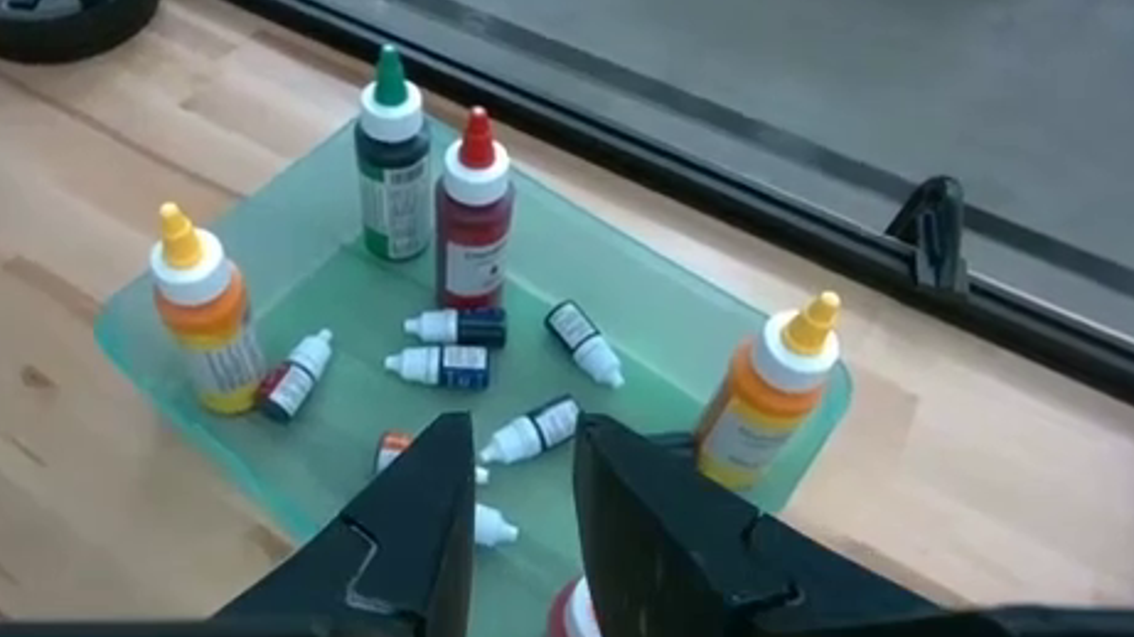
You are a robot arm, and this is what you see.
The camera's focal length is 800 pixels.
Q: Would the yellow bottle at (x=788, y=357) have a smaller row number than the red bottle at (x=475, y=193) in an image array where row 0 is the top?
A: No.
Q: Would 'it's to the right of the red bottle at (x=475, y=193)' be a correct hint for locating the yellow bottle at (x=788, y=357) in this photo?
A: Yes.
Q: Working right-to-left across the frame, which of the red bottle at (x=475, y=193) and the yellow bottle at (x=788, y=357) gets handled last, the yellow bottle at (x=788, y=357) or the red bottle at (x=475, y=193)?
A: The red bottle.
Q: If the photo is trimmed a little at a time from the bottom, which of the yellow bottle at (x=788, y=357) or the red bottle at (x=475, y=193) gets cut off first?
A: The yellow bottle.
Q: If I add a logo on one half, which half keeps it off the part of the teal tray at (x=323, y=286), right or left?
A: Right.
